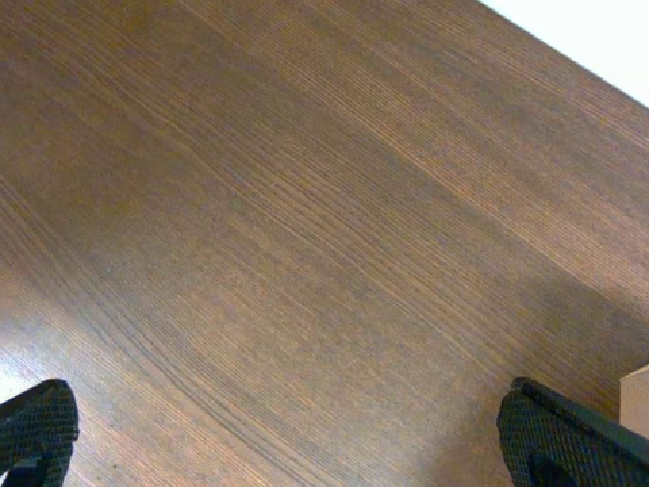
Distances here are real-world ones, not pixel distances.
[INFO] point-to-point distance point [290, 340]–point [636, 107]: 34.6 centimetres.
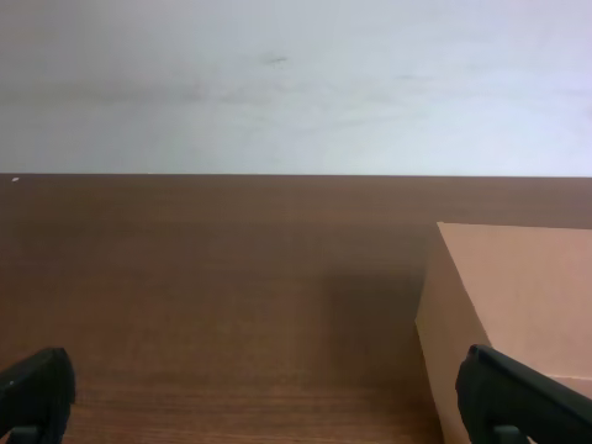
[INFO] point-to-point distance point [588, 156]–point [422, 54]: 29.5 centimetres.
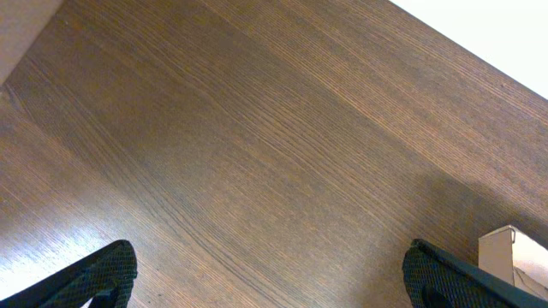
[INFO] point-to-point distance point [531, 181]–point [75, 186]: 60.3 centimetres.
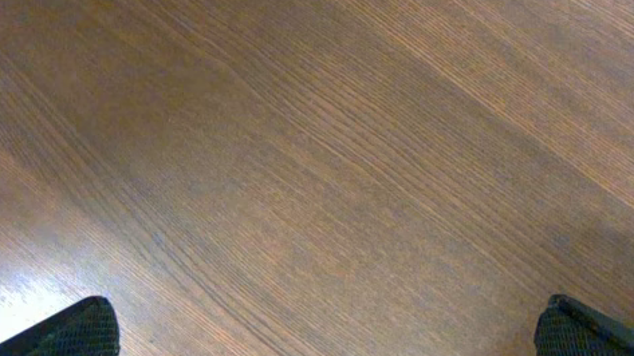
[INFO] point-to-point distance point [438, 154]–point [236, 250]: 18.9 centimetres.
